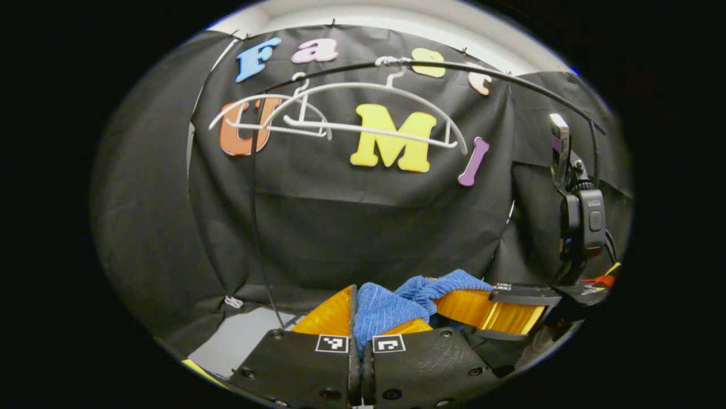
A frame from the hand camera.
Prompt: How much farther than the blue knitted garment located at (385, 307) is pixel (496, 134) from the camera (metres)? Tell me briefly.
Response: Something like 0.55 meters.

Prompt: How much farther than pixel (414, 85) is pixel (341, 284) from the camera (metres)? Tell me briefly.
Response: Something like 0.22 meters.

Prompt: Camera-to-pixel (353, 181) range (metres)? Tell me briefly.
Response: 0.69 meters.

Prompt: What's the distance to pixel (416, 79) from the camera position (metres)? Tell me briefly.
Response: Estimated at 0.58 meters.

